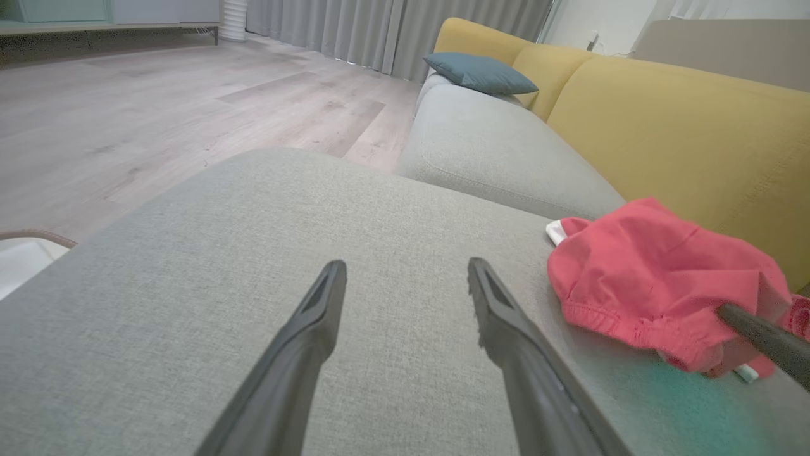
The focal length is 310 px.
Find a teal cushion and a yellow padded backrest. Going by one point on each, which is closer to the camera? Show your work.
Teal cushion: at (479, 73), depth ≈ 152.3 cm
Yellow padded backrest: at (690, 135), depth ≈ 67.4 cm
Comparison: 67.4 < 152.3
Answer: yellow padded backrest
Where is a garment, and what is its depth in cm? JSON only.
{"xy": [645, 271], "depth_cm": 22.5}
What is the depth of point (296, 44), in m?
3.332
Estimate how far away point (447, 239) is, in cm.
32.6
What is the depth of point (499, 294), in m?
0.085
